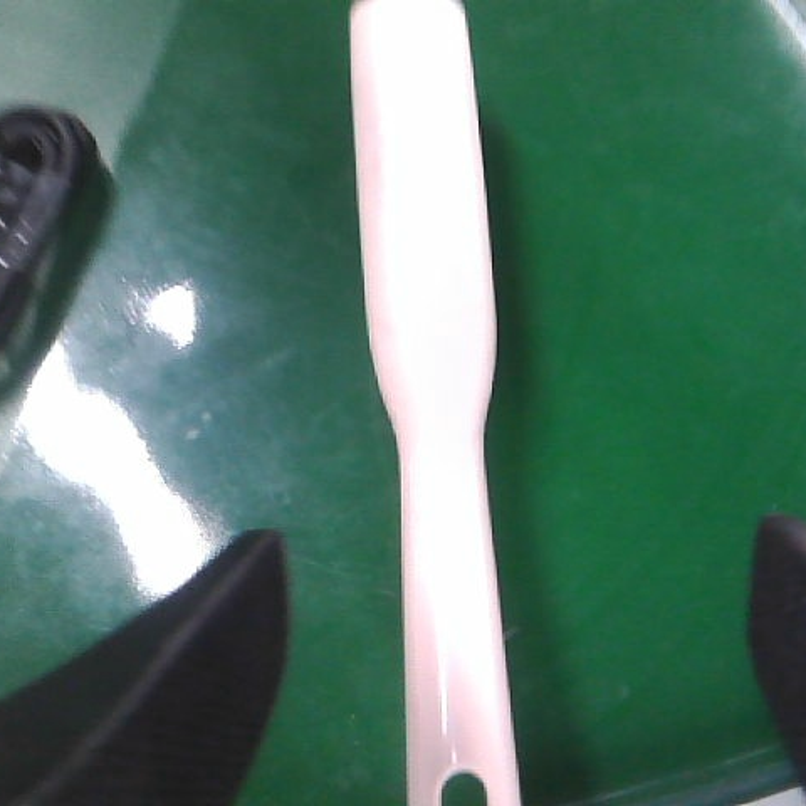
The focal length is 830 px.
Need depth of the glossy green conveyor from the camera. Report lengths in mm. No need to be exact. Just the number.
327
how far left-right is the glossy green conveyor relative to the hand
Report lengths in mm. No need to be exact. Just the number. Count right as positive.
+98
